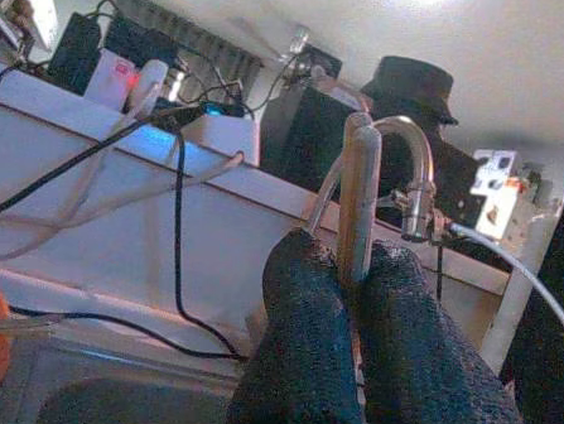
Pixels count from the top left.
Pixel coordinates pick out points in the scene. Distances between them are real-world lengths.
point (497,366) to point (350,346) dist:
63.7 cm
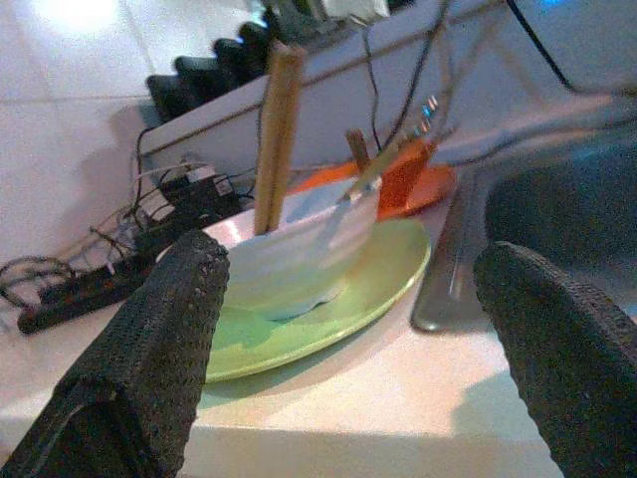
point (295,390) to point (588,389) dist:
14.6 cm
